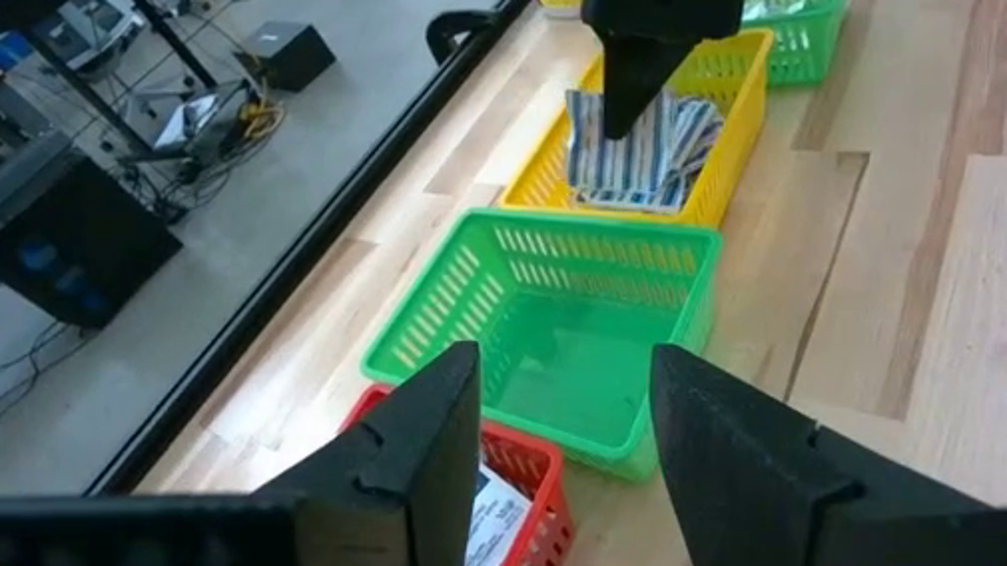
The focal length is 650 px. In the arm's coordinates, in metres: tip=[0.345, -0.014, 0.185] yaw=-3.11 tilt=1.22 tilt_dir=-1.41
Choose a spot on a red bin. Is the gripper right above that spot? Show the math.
Red bin: at (513, 511)
Spot straight below the gripper: below the image
Gap right in the image ≈ -0.058 m
Gap up in the image ≈ 0.052 m
Image right, in the arm's axes = (cos(yaw), sin(yaw)) = (cos(-3.11), sin(-3.11)) = (-1.000, -0.032)
Image up, in the arm's axes = (-sin(yaw), cos(yaw)) = (0.032, -1.000)
Move = gap right * image right + gap up * image up = -0.058 * (-1.000, -0.032) + 0.052 * (0.032, -1.000) = (0.060, -0.050) m
Goal = tip + move = (0.345, -0.014) + (0.060, -0.050) = (0.405, -0.064) m
Length of the move = sqrt(0.060^2 + (-0.050)^2) = 0.078 m
Lined up (within 0.02 m)? 0.078 >= 0.02, so no
